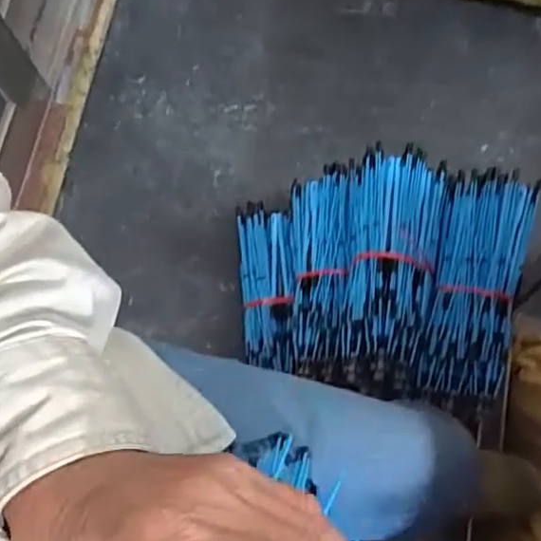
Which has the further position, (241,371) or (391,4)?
(391,4)

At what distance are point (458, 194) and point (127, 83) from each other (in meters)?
0.715

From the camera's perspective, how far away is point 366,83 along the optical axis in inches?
47.43

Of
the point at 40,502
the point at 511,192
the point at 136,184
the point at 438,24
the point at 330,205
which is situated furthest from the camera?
the point at 438,24

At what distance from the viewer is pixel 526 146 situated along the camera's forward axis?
1128 mm

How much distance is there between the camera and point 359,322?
2.488 feet

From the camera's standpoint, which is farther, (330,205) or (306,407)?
(330,205)

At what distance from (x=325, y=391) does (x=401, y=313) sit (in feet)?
0.970

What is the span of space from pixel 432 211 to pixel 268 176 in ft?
1.352

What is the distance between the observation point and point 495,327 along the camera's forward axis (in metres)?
0.735

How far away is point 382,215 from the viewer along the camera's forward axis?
0.829 m

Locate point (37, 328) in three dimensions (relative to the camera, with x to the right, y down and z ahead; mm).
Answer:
(-93, 24, 251)

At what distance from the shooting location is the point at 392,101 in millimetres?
1198

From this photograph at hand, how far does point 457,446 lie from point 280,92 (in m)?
0.851

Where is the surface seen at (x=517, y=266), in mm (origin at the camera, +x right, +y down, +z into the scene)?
(310, -5, 742)

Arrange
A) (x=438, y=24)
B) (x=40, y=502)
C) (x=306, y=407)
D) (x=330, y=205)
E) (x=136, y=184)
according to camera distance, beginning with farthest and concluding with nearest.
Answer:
(x=438, y=24), (x=136, y=184), (x=330, y=205), (x=306, y=407), (x=40, y=502)

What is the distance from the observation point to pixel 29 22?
121.9cm

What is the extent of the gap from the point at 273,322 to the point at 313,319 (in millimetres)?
112

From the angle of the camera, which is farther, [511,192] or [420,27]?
[420,27]

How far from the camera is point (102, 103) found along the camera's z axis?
121.4 centimetres

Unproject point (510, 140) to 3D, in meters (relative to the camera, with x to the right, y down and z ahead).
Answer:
(0.444, -0.237, 1.116)

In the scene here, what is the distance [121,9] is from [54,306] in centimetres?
113.3

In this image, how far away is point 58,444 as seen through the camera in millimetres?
218
